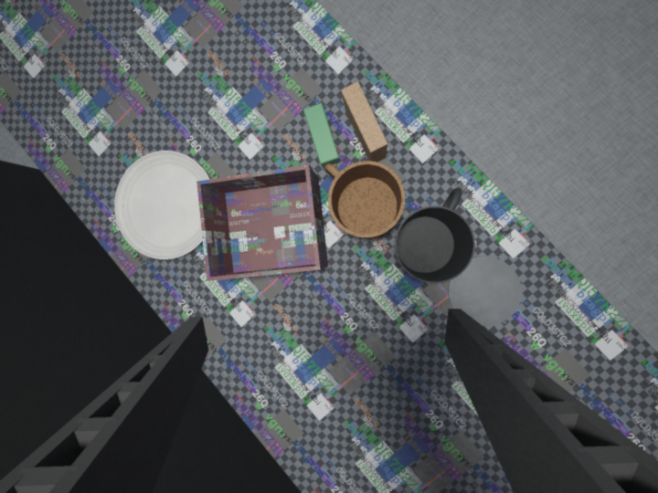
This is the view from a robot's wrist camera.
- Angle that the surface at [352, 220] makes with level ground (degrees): 0
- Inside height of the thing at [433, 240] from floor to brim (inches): 3
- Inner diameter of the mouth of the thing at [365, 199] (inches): 3
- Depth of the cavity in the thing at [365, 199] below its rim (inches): 3
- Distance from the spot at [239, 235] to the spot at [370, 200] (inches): 8
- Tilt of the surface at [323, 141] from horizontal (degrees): 0
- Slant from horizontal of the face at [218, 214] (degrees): 90
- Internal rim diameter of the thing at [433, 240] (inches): 4
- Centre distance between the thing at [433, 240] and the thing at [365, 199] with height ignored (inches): 4
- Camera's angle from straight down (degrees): 8
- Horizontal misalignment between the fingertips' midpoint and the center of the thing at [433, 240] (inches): 4
